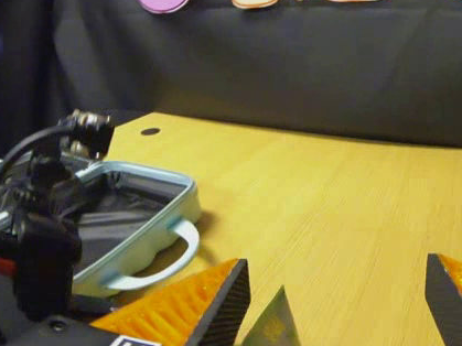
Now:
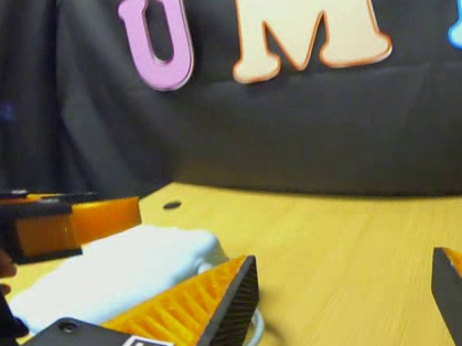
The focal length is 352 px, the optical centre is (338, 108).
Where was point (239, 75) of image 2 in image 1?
[238, 1]
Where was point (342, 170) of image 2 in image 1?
[324, 107]
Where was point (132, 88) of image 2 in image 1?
[128, 12]
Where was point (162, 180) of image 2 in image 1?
[144, 108]
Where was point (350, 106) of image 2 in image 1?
[341, 43]
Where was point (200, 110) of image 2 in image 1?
[191, 36]
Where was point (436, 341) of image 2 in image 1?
[399, 274]
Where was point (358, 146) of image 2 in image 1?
[344, 83]
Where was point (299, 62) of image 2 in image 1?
out of view
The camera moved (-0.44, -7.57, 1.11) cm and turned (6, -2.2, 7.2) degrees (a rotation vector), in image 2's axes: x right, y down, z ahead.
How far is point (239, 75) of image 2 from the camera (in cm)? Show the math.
Same point in image 1: (238, 1)
Lens distortion: too large to triangulate
Depth ≈ 78.6 cm
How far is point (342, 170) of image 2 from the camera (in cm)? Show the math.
Same point in image 1: (324, 107)
Lens distortion: too large to triangulate
Depth ≈ 78.8 cm
